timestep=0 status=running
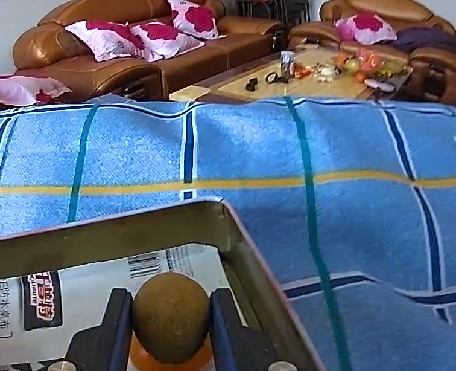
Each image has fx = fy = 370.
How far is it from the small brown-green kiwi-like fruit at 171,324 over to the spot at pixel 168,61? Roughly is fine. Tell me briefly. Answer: Best guess: 221 cm.
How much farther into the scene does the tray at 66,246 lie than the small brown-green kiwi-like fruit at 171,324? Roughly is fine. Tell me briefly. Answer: The tray at 66,246 is farther by 8 cm.
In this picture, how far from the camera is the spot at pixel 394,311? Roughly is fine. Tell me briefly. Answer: About 17 cm.
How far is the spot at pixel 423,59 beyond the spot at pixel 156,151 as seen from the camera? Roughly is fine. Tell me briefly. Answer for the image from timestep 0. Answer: Estimated 227 cm.
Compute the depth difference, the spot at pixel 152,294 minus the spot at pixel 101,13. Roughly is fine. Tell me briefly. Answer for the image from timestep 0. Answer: -217 cm, approximately.
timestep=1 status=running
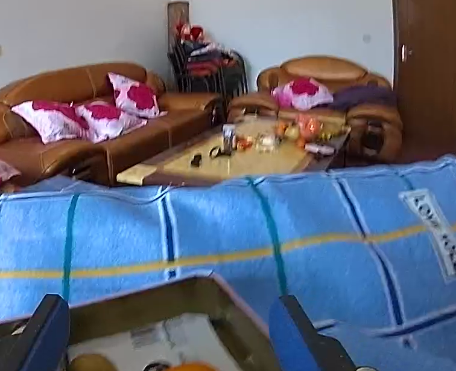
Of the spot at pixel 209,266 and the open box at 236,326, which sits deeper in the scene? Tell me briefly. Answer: The spot at pixel 209,266 is further away.
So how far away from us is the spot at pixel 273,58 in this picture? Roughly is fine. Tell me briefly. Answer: Around 399 cm.
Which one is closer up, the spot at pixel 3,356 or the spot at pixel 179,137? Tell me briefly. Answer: The spot at pixel 3,356, by the look of it.
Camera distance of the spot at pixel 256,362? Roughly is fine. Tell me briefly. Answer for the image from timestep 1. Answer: Somewhere near 19 cm.
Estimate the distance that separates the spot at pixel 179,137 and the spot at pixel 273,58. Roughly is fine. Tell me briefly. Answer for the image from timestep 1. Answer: Estimated: 186 cm.
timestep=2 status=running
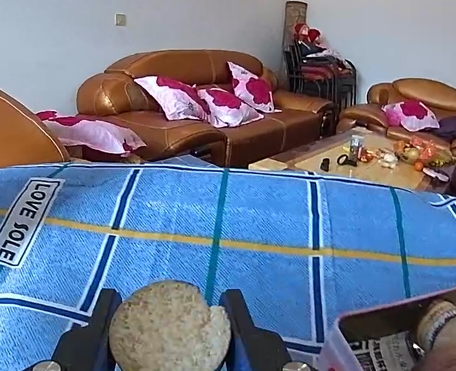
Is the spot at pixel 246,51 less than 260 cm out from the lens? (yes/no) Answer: no
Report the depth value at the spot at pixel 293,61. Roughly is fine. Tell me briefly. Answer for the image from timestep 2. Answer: 381 cm, roughly.
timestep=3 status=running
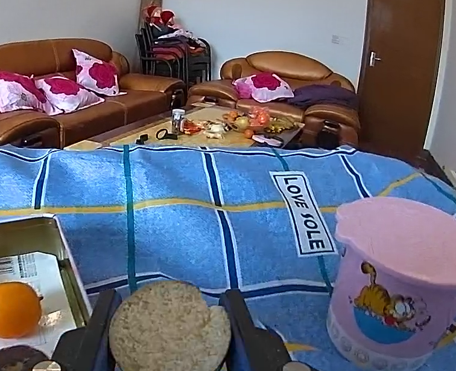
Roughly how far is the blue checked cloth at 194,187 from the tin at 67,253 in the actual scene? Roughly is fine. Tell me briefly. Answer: It's about 14 cm.
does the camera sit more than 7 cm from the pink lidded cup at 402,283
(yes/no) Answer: yes
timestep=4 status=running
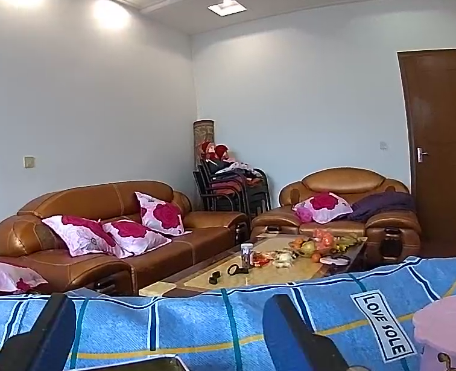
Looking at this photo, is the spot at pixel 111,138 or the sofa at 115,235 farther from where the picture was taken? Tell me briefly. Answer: It would be the spot at pixel 111,138.
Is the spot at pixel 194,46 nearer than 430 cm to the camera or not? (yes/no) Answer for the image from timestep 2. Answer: yes
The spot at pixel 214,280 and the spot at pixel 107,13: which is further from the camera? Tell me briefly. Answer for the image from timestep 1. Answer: The spot at pixel 107,13 is more distant.
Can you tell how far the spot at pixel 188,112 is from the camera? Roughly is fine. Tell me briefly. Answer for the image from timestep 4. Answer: It's 458 cm away.
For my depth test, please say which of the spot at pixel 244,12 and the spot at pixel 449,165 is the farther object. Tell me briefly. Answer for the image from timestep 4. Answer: The spot at pixel 244,12, it's more distant.
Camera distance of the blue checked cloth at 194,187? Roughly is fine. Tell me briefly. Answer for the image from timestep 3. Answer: It's about 32 cm away.
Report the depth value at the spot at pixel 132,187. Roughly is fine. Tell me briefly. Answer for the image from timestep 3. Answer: Roughly 31 cm.
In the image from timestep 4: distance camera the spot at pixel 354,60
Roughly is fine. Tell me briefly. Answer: 394 cm.
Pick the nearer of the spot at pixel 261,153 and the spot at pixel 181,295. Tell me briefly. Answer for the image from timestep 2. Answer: The spot at pixel 181,295 is closer to the camera.
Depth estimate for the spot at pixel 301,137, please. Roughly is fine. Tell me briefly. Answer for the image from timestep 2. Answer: I'd say 291 cm.
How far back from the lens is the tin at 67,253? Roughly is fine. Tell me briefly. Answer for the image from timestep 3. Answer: I'd say 20 cm.
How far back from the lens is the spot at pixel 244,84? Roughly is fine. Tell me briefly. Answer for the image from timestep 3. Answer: It's about 331 cm away.
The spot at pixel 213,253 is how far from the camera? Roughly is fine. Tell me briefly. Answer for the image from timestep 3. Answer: Depth: 28 cm.
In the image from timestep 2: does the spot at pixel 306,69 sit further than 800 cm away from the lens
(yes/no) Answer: no
